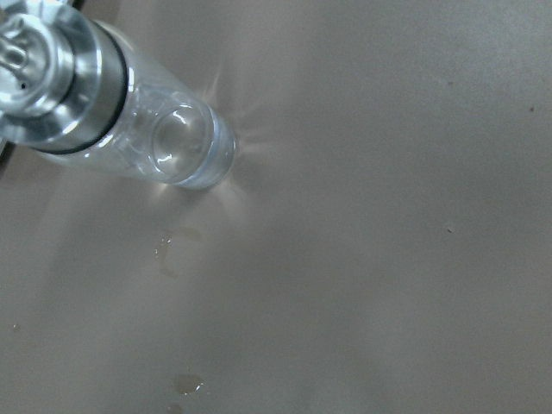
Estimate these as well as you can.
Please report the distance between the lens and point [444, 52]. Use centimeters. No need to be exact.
27 centimeters
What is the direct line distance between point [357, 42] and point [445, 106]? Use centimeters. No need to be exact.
7 centimeters
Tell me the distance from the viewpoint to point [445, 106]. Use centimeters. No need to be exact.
27 centimeters
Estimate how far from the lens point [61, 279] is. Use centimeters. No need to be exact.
32 centimeters
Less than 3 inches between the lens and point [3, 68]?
no
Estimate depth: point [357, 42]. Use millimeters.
278 millimeters
